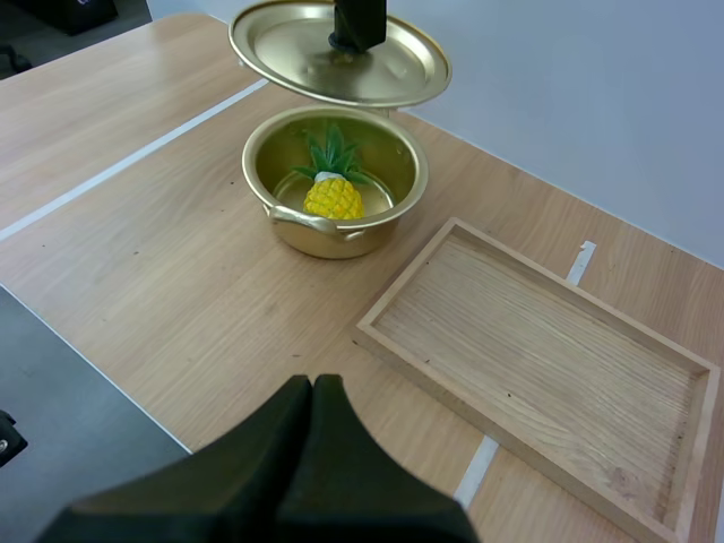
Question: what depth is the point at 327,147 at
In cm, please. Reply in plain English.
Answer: It's 43.3 centimetres away.

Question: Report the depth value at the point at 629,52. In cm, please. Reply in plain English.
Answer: The point at 629,52 sits about 38.2 centimetres away.

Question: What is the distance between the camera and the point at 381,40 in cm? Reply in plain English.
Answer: Approximately 31.9 centimetres.

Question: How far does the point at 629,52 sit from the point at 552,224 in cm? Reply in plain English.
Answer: I get 17.0 centimetres.

